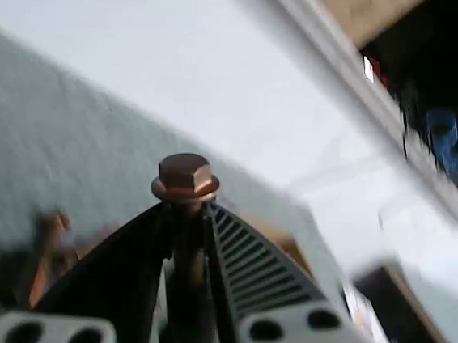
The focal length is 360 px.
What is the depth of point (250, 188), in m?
0.592
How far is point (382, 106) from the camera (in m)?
0.682
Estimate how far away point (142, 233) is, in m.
0.111
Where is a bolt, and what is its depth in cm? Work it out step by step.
Location: (184, 176)
Opposite edges: (159, 169), (217, 191)
Size in pixels = √((217 − 159)² + (191 − 169)²) = 62 px
Physical size ≈ 2.1 cm
Depth = focal length × physical size ÷ size in pixels = 360 × 2.1 ÷ 62 = 12.2 cm
